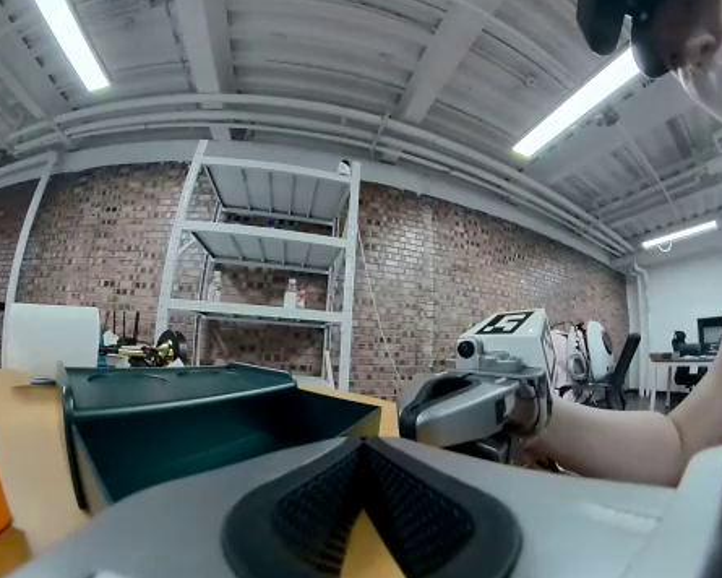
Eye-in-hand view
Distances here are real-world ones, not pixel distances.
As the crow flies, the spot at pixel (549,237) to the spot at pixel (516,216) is 68 cm.
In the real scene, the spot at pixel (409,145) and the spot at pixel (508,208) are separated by 152 cm, point to point.
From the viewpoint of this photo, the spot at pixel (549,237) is 287 cm away.
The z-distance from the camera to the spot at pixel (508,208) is 270 cm.
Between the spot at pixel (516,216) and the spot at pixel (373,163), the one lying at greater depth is the spot at pixel (516,216).
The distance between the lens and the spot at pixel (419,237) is 223 cm.
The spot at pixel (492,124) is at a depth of 193 cm.
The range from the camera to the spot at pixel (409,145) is 204 cm.
